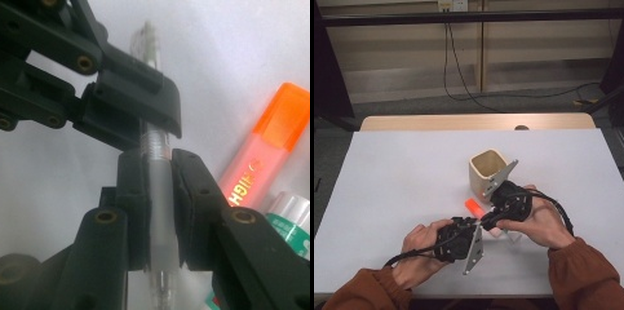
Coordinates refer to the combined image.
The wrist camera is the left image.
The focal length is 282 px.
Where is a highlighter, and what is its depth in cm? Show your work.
Pixel: (265, 149)
Edge pixels: (249, 135), (287, 158)
Span in the image = sqrt((287 - 249)**2 + (158 - 135)**2) = 44 px
Actual span ~ 2.3 cm
Depth = focal length * actual span / span in the image = 282 * 2.3 / 44 = 14.7 cm
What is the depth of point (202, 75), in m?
0.189
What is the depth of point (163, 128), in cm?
9.4
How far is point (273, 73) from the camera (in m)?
0.182
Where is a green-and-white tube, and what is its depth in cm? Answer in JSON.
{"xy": [297, 218], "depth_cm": 13.3}
